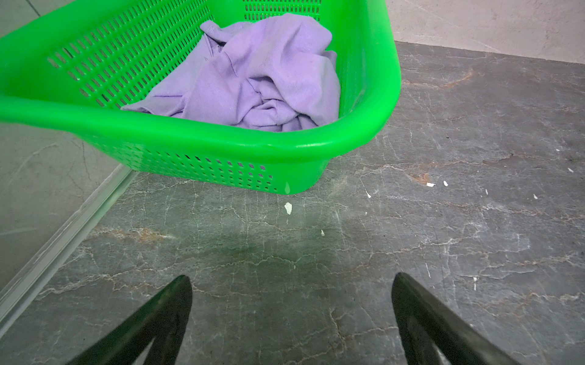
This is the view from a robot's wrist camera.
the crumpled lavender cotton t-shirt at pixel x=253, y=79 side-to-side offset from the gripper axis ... Left 0.034 m
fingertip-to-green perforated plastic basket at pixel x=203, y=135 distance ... 0.076 m
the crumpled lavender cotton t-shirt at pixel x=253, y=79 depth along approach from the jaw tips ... 0.149 m
